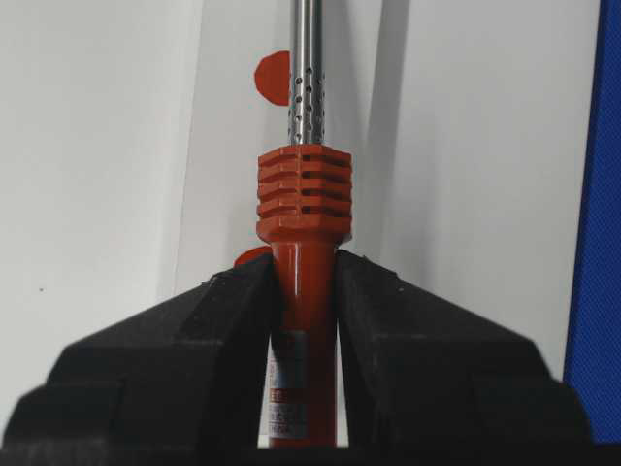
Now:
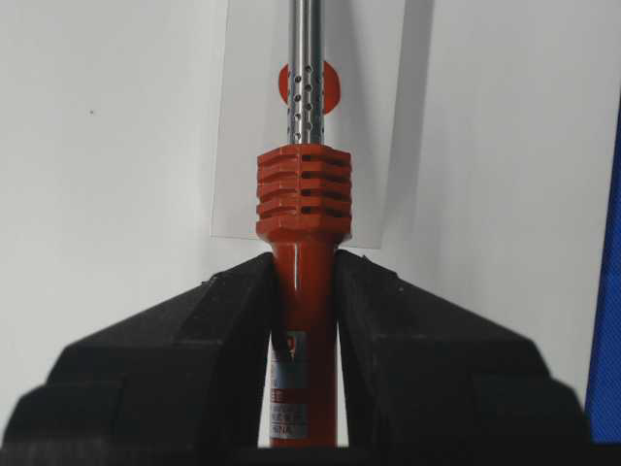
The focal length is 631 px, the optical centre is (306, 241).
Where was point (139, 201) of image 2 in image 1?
hidden
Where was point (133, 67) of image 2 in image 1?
[86, 244]
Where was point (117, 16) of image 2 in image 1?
[72, 194]
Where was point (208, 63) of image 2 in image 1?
[163, 240]
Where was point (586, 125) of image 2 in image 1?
[541, 300]
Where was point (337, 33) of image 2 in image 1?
hidden
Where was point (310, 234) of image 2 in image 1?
moved
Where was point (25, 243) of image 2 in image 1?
out of view
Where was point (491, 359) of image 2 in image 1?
on the gripper
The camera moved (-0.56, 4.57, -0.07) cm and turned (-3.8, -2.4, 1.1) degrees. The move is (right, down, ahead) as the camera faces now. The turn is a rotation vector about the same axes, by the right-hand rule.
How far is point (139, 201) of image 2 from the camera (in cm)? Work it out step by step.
In image 1: hidden, so can't triangulate
Depth: about 21.0 cm
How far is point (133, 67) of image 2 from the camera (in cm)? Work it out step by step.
In image 1: (86, 244)
Lens distortion: small
Without the rotation = (86, 244) rotated by (3.8, 2.4, -1.1) degrees = (115, 206)
Parallax in y = 206 - 67 = 139 px
Pixels from centre = 206 - 241 = -35 px
Depth = (focal length * move down - pixels from centre * move ahead) / parallax = (631 * 4.57 - (-35) * (-0.07)) / 139 = (2883.67 - 2.45) / 139 = 2881.22 / 139 = 20.7 cm
